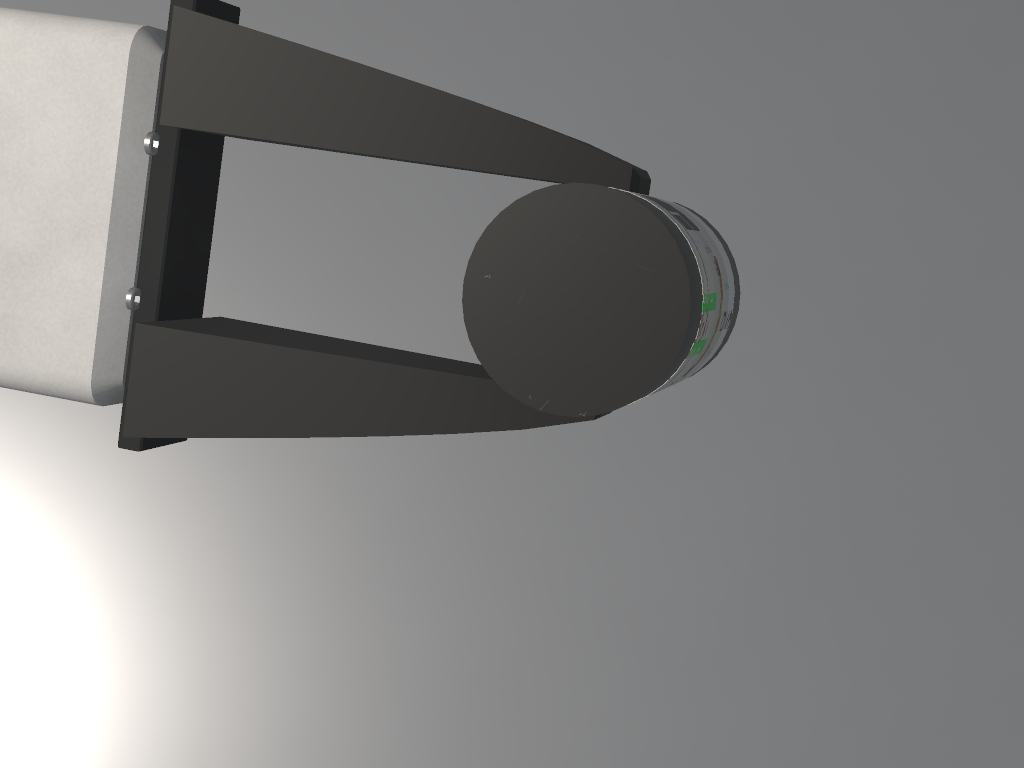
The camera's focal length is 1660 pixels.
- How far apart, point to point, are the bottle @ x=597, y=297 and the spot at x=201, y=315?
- A string stretched from the bottle @ x=597, y=297 to the spot at x=201, y=315 would measure 0.124 m.
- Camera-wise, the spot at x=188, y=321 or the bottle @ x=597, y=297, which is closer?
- From the camera's viewpoint, the closer of the spot at x=188, y=321 and the bottle @ x=597, y=297 is the bottle @ x=597, y=297.
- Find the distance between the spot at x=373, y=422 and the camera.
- In camera coordinates, the spot at x=373, y=422 has a depth of 0.348 m.
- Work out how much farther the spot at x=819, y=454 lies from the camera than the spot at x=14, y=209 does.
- Measured from the camera, the spot at x=819, y=454 sits behind the spot at x=14, y=209 by 0.153 m.
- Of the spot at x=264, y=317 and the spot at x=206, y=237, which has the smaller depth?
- Of the spot at x=264, y=317 and the spot at x=206, y=237, the camera is closer to the spot at x=206, y=237.
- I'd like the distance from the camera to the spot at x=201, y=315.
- Looking through the camera, the spot at x=201, y=315 is about 0.385 m away.
